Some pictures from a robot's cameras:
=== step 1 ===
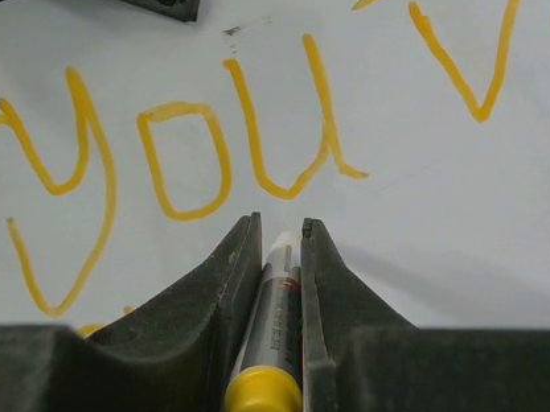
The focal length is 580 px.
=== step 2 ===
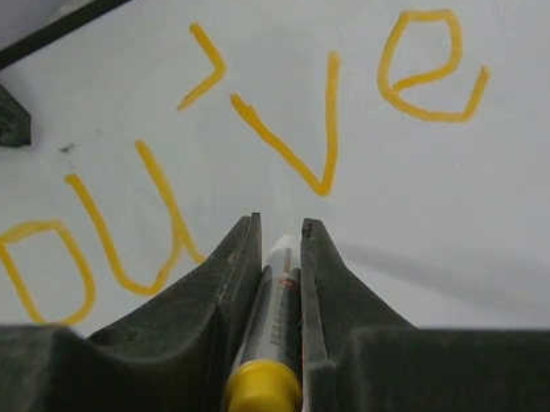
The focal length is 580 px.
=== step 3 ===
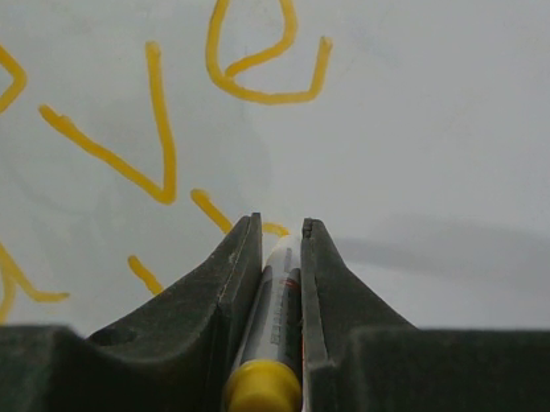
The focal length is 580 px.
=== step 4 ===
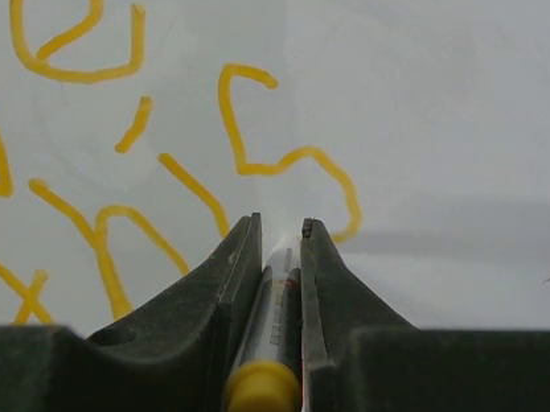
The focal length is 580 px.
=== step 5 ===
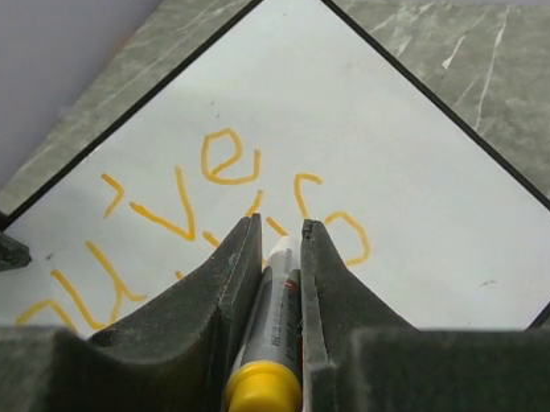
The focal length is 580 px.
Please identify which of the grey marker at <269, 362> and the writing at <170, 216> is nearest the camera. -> The grey marker
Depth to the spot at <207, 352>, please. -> 74mm
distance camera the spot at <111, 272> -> 383mm
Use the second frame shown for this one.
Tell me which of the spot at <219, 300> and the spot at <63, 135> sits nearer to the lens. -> The spot at <219, 300>
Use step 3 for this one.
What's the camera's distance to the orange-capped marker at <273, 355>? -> 83mm
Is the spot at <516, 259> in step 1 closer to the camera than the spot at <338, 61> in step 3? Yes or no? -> No
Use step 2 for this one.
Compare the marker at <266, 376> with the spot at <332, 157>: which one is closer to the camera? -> The marker at <266, 376>
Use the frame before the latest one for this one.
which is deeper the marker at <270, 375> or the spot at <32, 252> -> The spot at <32, 252>
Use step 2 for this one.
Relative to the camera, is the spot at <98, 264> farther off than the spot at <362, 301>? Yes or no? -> Yes
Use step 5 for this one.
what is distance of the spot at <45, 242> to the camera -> 391mm
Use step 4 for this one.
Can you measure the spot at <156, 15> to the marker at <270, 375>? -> 128mm
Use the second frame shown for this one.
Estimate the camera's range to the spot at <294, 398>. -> 77mm
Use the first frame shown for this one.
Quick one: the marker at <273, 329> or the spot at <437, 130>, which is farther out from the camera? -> The spot at <437, 130>
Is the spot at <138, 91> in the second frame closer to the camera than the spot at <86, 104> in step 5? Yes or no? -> Yes
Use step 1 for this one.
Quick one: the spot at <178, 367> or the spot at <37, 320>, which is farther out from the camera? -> The spot at <37, 320>
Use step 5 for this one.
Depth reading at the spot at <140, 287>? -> 380mm
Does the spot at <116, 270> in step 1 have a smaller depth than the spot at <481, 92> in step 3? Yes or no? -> No
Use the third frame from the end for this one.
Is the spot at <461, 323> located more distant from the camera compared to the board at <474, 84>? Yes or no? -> Yes
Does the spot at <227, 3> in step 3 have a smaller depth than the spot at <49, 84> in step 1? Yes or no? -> Yes
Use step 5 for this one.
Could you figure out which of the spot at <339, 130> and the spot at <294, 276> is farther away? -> The spot at <339, 130>
